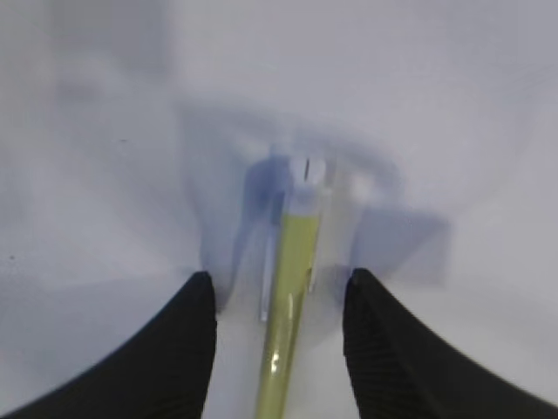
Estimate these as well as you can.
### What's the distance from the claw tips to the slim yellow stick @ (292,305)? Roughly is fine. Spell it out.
One centimetre.

